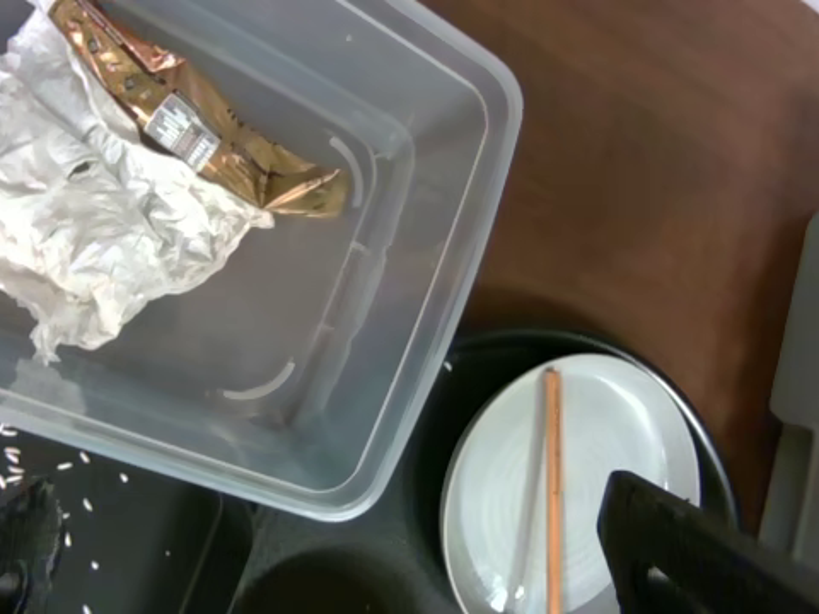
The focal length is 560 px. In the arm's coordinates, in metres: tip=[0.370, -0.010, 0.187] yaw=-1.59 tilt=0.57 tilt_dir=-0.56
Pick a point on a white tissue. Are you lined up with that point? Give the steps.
White tissue: at (81, 203)
Going straight down, the gripper lands at: (212, 383)
Error right in the picture ≈ -0.059 m
Error up in the picture ≈ 0.079 m
Picture right, in the arm's axes = (cos(yaw), sin(yaw)) = (cos(-1.59), sin(-1.59)) = (-0.019, -1.000)
Picture up, in the arm's axes = (-sin(yaw), cos(yaw)) = (1.000, -0.019)
Move = error right * picture right + error up * picture up = -0.059 * (-0.019, -1.000) + 0.079 * (1.000, -0.019) = (0.080, 0.057) m
New position = tip + move = (0.370, -0.010) + (0.080, 0.057) = (0.450, 0.047) m
Distance to move = sqrt(0.080^2 + 0.057^2) = 0.098 m
Lined up (within 0.02 m)? 0.098 >= 0.02, so no
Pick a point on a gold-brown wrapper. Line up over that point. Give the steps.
Gold-brown wrapper: at (190, 127)
Going straight down, the gripper lands at: (212, 383)
Error right in the picture ≈ -0.015 m
Error up in the picture ≈ 0.118 m
Picture right, in the arm's axes = (cos(yaw), sin(yaw)) = (cos(-1.59), sin(-1.59)) = (-0.019, -1.000)
Picture up, in the arm's axes = (-sin(yaw), cos(yaw)) = (1.000, -0.019)
Move = error right * picture right + error up * picture up = -0.015 * (-0.019, -1.000) + 0.118 * (1.000, -0.019) = (0.118, 0.013) m
New position = tip + move = (0.370, -0.010) + (0.118, 0.013) = (0.488, 0.003) m
Distance to move = sqrt(0.118^2 + 0.013^2) = 0.119 m
Lined up before moving (within 0.02 m)? 0.119 >= 0.02, so no
